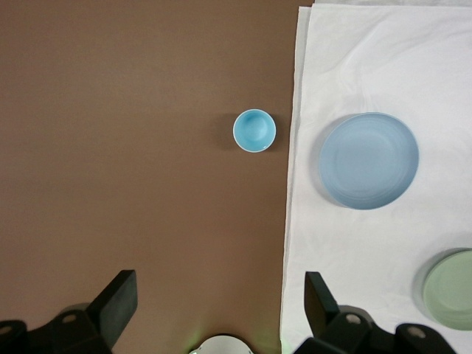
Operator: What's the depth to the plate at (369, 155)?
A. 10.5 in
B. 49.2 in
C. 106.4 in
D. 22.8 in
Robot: D
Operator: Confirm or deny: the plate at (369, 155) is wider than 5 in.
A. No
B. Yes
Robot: B
